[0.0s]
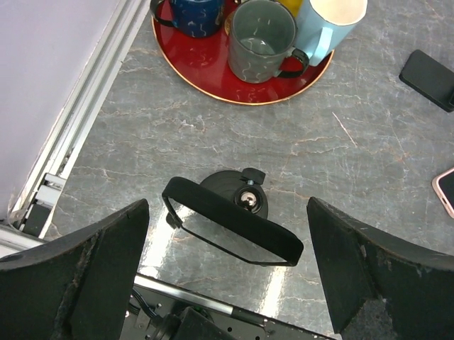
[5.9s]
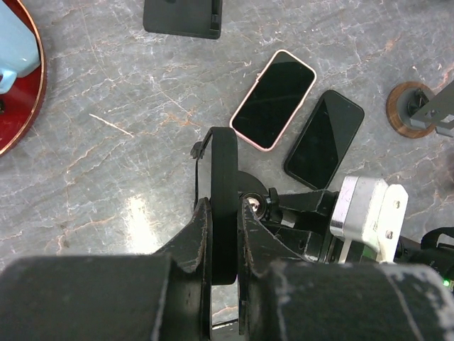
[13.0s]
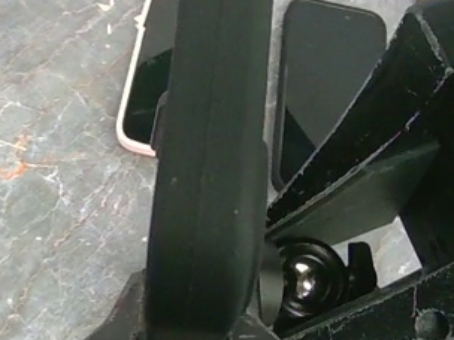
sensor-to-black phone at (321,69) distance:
41.6 cm
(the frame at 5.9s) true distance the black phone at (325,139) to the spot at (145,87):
27.9 cm
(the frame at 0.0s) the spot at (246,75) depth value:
42.7 cm
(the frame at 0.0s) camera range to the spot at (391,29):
50.6 cm
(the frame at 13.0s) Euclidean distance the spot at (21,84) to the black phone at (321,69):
20.2 cm
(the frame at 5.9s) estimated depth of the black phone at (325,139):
42.6 cm
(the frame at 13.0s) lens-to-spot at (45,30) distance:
38.7 cm
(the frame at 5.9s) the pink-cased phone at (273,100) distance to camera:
41.6 cm
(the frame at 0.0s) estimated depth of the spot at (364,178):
44.5 cm
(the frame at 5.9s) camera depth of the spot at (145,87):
40.5 cm
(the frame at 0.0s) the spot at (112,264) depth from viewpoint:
10.4 cm
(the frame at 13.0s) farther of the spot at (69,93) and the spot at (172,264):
the spot at (69,93)
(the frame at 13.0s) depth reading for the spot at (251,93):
7.7 cm
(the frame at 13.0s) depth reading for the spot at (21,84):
37.0 cm
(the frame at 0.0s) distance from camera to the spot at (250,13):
38.6 cm
